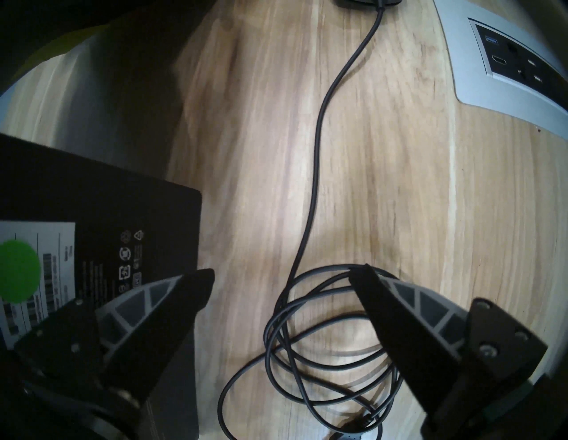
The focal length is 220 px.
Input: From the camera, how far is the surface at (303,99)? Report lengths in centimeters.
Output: It's about 14.0 centimeters away.
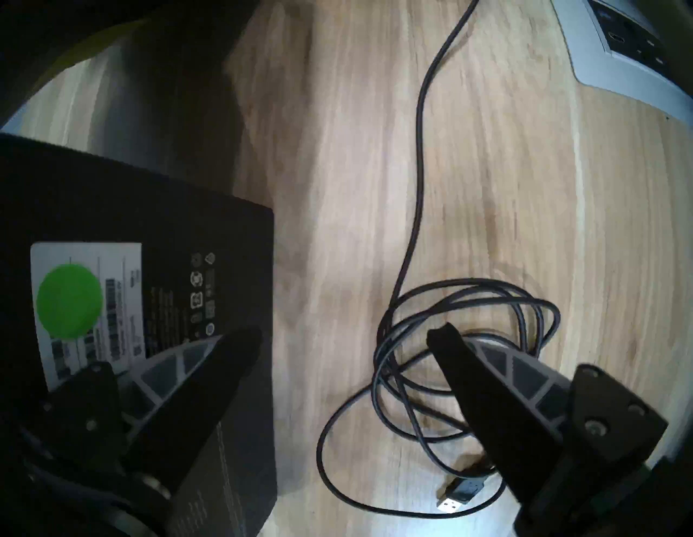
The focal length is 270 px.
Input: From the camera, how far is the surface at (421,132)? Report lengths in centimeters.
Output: It's about 13.6 centimeters away.
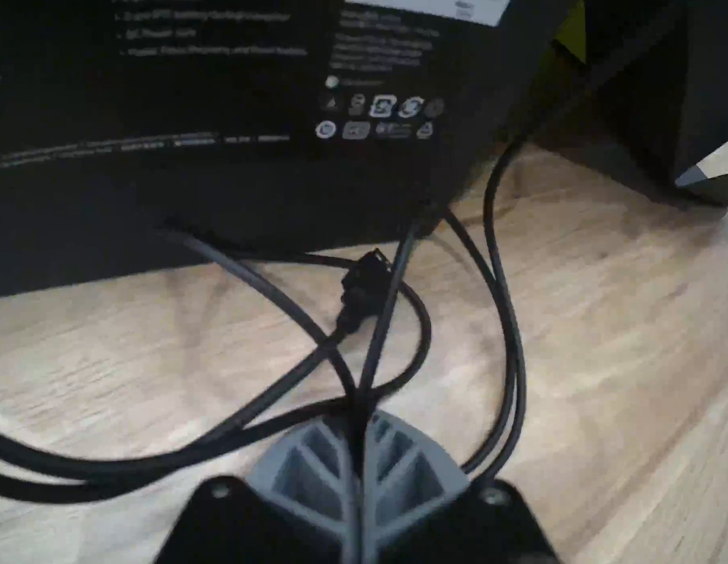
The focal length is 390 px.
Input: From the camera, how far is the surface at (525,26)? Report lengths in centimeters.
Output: It's about 8.9 centimeters away.
